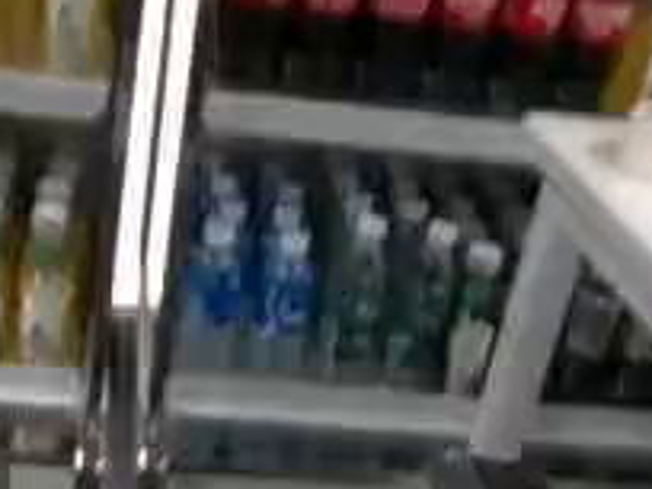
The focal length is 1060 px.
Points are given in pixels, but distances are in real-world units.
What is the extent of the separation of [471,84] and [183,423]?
0.470m

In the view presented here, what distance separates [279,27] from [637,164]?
1.287 ft

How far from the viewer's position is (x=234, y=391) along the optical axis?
3.810ft

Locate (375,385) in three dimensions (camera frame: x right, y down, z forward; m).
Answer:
(0.053, 0.162, 1.236)

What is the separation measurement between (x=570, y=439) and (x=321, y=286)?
12.76 inches

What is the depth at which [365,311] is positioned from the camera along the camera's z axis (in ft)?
3.901

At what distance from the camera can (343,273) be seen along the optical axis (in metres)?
1.158

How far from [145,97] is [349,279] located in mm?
341

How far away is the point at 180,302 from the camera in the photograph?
114.0 cm

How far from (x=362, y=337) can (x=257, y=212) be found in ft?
0.625

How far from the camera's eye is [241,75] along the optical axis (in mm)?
1086

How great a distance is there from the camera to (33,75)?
102.7cm

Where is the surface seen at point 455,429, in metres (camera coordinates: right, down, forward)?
(0.138, 0.204, 1.190)

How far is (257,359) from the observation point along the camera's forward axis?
1184mm

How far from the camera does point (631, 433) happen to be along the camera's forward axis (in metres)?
1.241

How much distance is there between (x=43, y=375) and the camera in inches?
44.52

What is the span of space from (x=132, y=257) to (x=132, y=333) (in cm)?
8.7

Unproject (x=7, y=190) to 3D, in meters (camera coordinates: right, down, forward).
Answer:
(-0.353, -0.060, 1.138)
